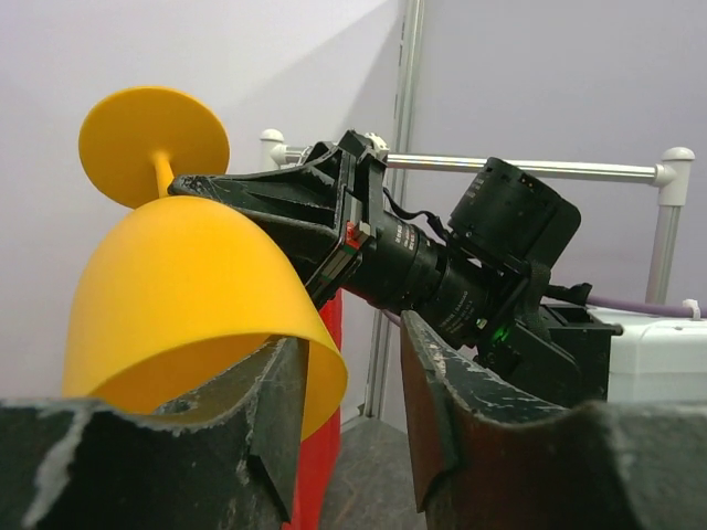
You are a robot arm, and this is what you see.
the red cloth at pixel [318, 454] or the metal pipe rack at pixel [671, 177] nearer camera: The metal pipe rack.
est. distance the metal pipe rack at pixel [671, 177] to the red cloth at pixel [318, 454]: 54.4 cm.
